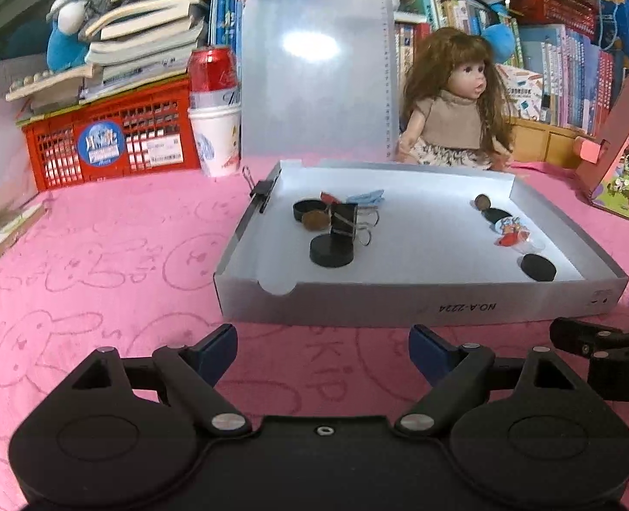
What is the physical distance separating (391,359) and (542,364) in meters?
0.10

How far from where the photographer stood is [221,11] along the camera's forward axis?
0.36 meters

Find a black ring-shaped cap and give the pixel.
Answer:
(303,207)

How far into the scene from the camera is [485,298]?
16.9 centimetres

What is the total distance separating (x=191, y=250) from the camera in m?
0.26

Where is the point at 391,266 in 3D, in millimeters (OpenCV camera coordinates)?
(58, 9, 239)

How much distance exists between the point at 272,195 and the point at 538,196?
0.30 metres

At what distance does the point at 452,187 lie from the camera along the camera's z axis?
0.35m

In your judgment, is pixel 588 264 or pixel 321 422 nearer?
pixel 321 422

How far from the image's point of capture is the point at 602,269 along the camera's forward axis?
190 mm

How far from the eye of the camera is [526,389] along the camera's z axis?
63 millimetres

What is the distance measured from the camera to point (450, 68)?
352mm

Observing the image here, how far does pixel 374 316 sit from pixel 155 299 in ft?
0.49

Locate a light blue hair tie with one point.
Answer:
(367,195)

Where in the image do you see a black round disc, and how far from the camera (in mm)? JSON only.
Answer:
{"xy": [332, 250], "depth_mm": 239}

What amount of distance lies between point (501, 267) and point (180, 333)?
0.24m

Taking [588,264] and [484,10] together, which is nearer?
[588,264]

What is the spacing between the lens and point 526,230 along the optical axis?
0.27 m

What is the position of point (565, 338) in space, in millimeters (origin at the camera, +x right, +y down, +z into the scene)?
(139, 47, 135)

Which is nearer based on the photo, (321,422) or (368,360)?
(321,422)
